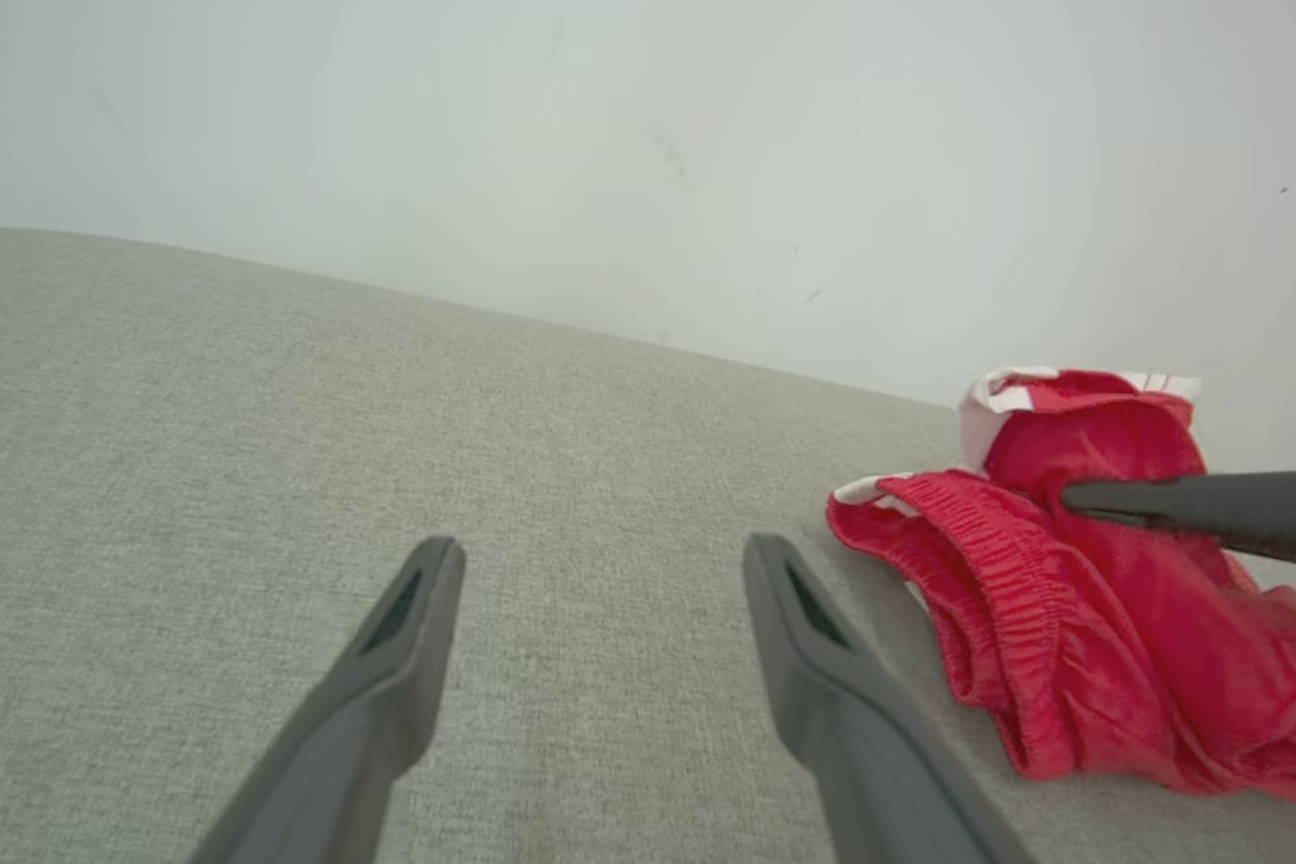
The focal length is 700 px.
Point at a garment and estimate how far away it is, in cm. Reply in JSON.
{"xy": [1115, 626], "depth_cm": 19.1}
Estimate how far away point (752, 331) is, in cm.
62.6
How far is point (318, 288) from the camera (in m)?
0.37
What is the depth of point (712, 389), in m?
0.37
